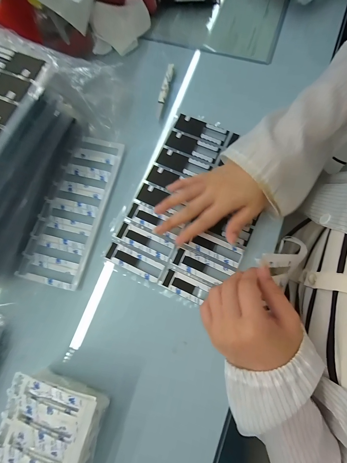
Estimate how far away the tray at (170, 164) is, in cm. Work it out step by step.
Edges: (235, 133), (158, 285)
Physical size ≈ 25.3 cm
Size in pixels = √((235 − 158)² + (285 − 133)²) = 170 px
Focal length ≈ 210 px
Depth = focal length × physical size ÷ size in pixels = 210 × 25.3 ÷ 170 = 31.3 cm
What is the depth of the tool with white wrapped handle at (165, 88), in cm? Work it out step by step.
Edges: (172, 63), (157, 117)
Physical size ≈ 9.4 cm
Size in pixels = √((172 − 157)² + (117 − 63)²) = 56 px
Depth = focal length × physical size ÷ size in pixels = 210 × 9.4 ÷ 56 = 35.2 cm
